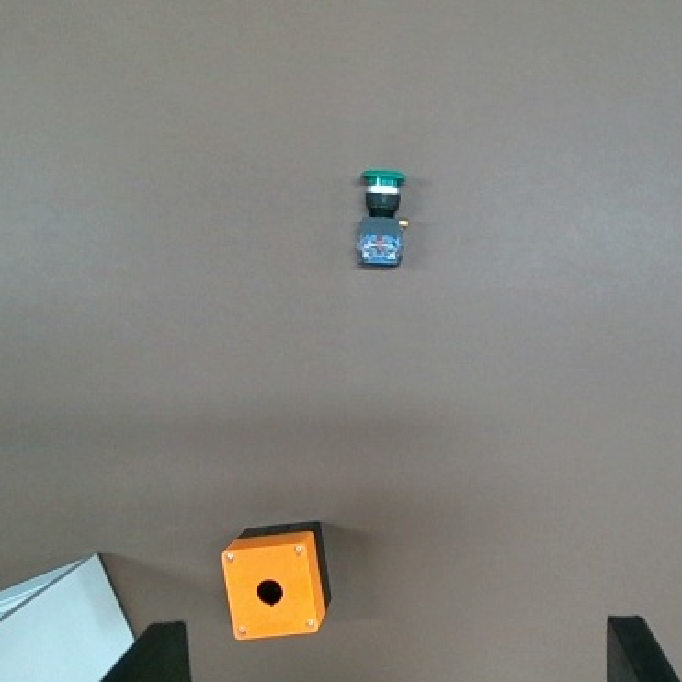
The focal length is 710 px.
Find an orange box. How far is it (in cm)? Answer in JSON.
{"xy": [276, 567], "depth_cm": 59.2}
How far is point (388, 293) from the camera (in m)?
0.631
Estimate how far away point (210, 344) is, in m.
0.640
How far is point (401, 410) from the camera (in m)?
0.641
